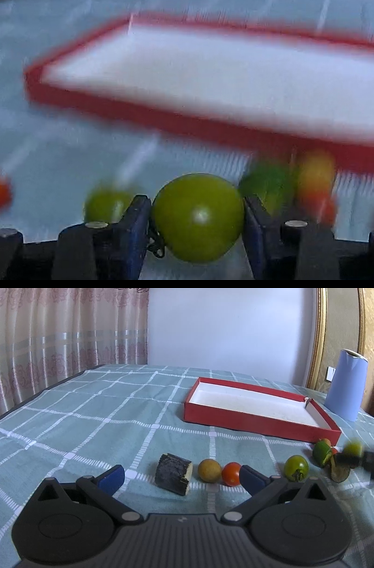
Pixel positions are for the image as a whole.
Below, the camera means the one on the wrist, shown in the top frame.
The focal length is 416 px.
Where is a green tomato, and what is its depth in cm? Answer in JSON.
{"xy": [197, 215], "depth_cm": 12.5}
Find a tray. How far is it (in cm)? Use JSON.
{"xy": [222, 118], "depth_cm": 26.9}
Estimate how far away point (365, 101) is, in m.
0.336
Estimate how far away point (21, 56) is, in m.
0.471
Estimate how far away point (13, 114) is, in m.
0.346
